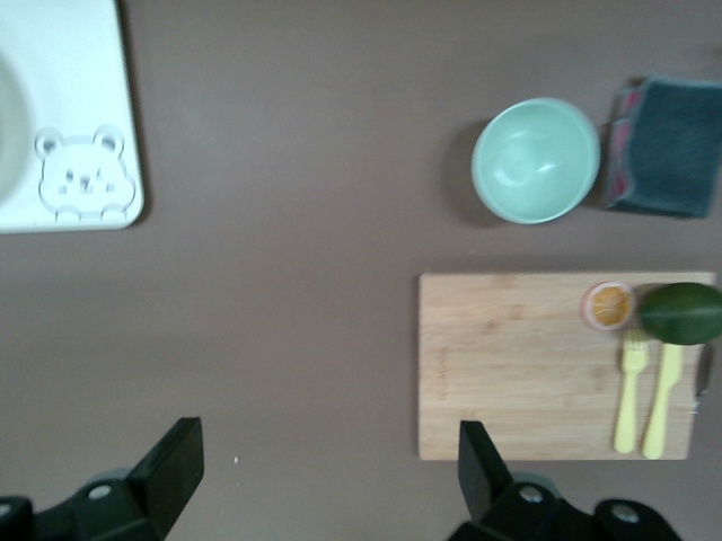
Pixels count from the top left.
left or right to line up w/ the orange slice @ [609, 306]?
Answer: right
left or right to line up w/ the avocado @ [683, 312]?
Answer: right
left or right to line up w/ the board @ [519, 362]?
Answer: right
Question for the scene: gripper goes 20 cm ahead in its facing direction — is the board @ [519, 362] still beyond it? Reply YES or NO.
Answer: YES.
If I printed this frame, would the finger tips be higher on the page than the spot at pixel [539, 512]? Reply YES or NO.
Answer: YES.
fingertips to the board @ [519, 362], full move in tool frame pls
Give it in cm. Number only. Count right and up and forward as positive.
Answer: (19.9, -8.8, 34.3)
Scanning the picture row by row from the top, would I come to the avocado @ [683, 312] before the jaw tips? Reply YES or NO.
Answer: YES.
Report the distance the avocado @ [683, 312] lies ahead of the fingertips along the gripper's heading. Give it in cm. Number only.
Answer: 27.5
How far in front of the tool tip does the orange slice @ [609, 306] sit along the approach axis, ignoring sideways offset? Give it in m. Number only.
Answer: 0.329
